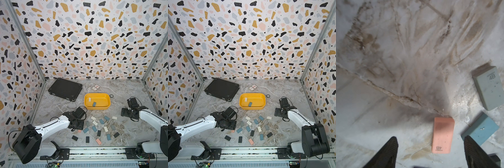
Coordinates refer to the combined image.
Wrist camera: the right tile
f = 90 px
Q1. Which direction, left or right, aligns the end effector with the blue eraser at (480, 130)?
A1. Right

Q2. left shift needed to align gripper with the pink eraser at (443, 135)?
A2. No

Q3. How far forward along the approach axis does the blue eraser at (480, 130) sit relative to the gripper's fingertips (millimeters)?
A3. 22 millimeters

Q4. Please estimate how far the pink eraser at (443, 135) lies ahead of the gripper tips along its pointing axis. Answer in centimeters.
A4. 1.8 centimeters

